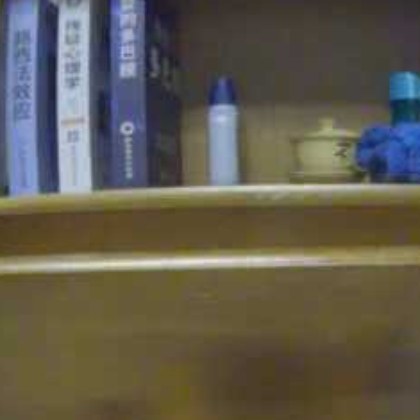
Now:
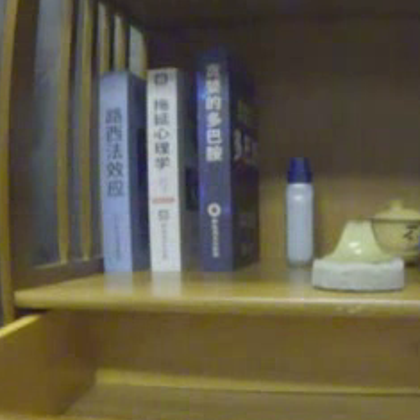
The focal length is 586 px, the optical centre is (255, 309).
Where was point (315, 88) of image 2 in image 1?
[238, 17]
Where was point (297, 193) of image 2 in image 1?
[220, 115]
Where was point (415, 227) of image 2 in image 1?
[348, 145]
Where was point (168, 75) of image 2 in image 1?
out of view
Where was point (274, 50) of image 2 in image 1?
out of view
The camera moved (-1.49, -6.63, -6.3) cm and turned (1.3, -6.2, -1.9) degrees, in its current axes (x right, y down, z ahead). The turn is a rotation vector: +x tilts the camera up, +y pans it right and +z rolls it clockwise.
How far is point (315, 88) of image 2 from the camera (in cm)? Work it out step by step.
Same point in image 1: (238, 17)
Lens distortion: too large to triangulate
Depth: about 70.3 cm
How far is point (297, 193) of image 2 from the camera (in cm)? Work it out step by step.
Same point in image 1: (220, 115)
Lens distortion: too large to triangulate
Depth: about 63.7 cm
